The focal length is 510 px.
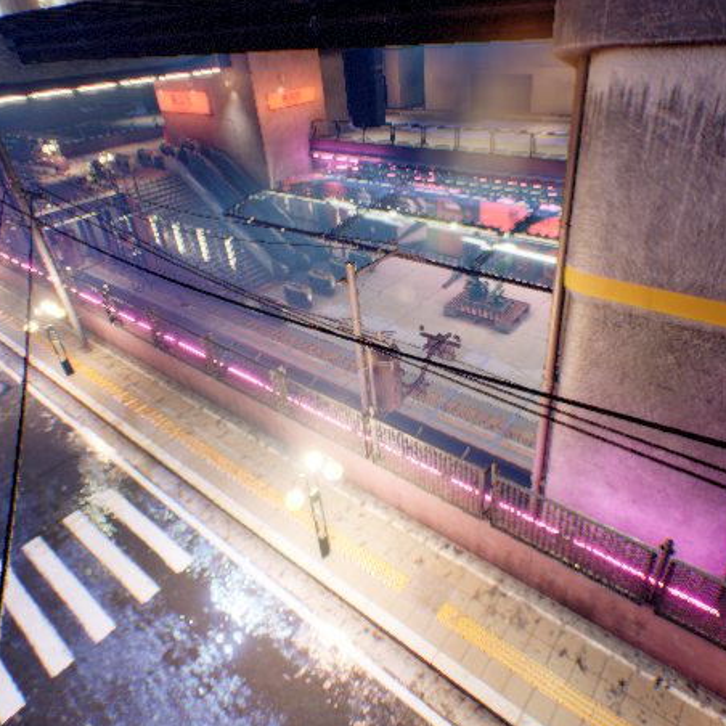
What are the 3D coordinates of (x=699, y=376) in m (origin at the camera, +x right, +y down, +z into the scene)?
(4.59, 0.17, 6.82)

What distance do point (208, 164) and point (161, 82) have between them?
30.6ft

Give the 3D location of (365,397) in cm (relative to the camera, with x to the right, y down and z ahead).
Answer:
(9, 83, 1299)

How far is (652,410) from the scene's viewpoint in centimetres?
752

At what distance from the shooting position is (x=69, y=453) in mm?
13195

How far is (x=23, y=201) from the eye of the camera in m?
14.0

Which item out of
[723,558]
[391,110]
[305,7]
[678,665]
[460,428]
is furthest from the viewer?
[391,110]

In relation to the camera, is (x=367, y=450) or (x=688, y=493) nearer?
(x=688, y=493)

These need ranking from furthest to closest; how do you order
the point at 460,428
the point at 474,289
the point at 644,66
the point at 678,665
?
the point at 474,289 → the point at 460,428 → the point at 678,665 → the point at 644,66

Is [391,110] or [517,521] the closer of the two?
[517,521]

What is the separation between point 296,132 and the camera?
37195mm

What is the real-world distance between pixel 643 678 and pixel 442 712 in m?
2.94

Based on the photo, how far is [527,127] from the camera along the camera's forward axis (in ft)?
138

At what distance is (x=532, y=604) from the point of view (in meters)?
8.60

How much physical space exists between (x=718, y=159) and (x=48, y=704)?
468 inches

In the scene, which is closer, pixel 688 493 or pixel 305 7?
pixel 688 493

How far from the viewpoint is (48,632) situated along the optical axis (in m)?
9.41

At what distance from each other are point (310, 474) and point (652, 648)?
685 centimetres

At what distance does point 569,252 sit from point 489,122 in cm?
4405

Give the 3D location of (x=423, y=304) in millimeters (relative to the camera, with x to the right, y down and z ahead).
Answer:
(3610, -3529, 29981)

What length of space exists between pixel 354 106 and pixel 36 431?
40464 millimetres

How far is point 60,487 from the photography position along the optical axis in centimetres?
1226

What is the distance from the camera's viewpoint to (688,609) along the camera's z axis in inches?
285
